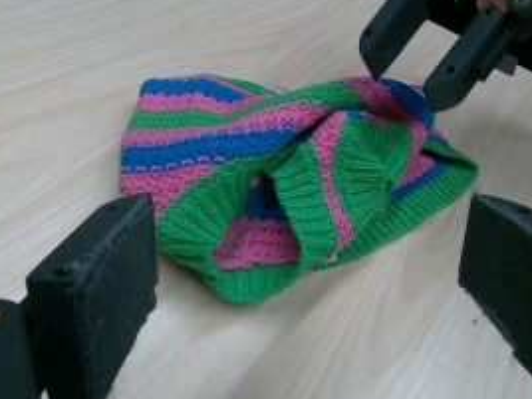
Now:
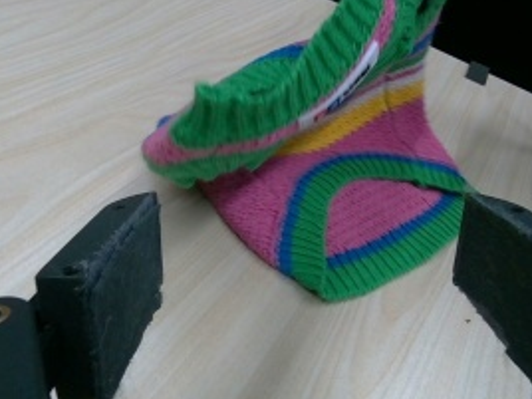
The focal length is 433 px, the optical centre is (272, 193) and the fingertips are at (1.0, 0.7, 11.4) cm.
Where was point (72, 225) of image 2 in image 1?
[96, 188]
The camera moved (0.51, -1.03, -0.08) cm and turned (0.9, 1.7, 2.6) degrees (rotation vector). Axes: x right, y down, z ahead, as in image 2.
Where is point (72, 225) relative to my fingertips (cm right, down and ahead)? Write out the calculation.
In image 1: (96, 188)
Lens distortion: small
With the camera's turn undone = (96, 188) rotated by (-0.9, -1.7, -2.6) degrees = (81, 203)
Shift in y = 203 - 225 = -22 px
Pixels from centre = 203 - 193 = 10 px
Depth = (focal length * move down - pixels from centre * move ahead) / shift = (433 * (-1.03) - 10 * (-0.08)) / (-22) = (-445.99 - (-0.8)) / (-22) = -445.19 / (-22) = 20.2 cm
Right of the camera = (x - centre x) * depth / focal length = (72 - 272) * 20.2 / 433 = -9.3 cm
Down from the camera = (y - centre y) * depth / focal length = (225 - 193) * 20.2 / 433 = 1.5 cm
From the fingertips = (right, down, depth) - fingertips = (-9.3, 1.5, 20.2) - (1.0, 0.7, 11.4) = (-10.3, 0.8, 8.8) cm
Between the fingers? no
